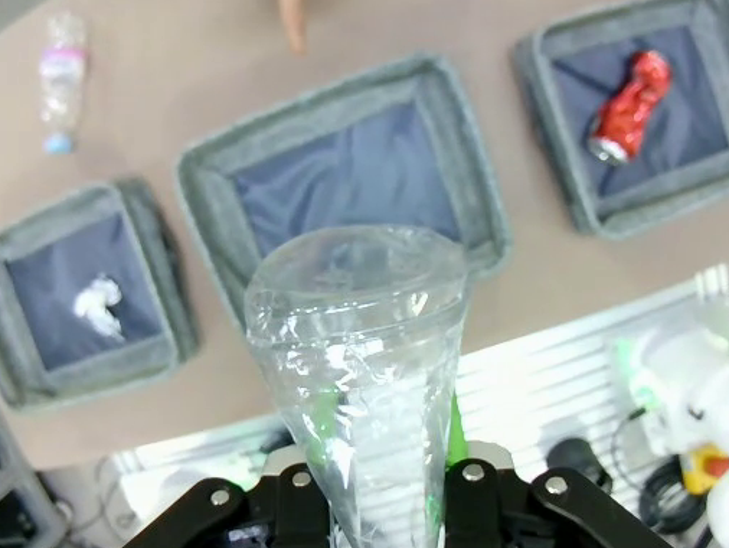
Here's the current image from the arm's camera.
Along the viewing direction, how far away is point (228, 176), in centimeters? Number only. 55.5
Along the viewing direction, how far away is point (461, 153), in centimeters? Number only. 53.6
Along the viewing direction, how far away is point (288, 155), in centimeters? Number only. 55.2
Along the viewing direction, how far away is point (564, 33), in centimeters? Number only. 49.7
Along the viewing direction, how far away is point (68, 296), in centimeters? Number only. 59.6
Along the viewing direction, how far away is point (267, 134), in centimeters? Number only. 53.8
